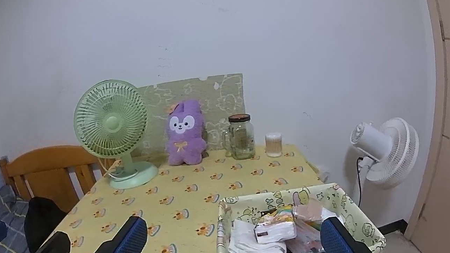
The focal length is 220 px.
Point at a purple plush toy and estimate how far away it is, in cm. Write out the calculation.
Pixel: (185, 125)
Edges: (167, 133), (202, 131)
Size in the image = √((202 − 167)² + (133 − 131)²) = 35 px
Actual size ≈ 12.0 cm
Depth = focal length × actual size / size in the image = 220 × 12.0 / 35 = 75.4 cm
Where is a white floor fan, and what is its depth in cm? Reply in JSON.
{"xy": [390, 148], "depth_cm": 64.0}
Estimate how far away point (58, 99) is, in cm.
69.5
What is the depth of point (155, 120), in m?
0.78
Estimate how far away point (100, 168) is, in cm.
80.1
